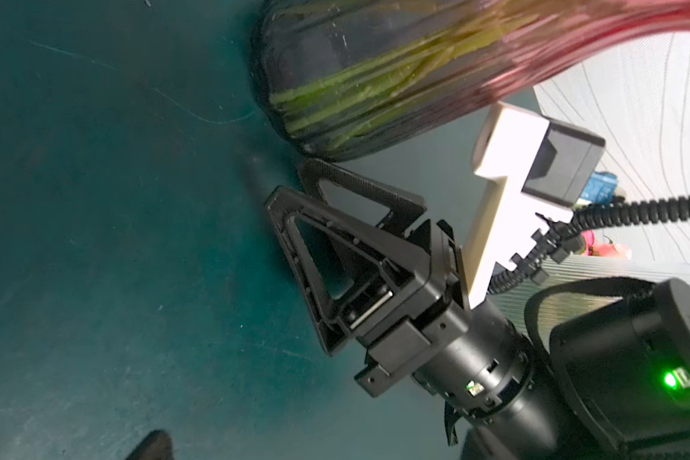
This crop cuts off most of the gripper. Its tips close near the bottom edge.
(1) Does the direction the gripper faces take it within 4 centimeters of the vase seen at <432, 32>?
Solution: No.
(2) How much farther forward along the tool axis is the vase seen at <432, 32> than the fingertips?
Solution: About 12.6 centimeters.
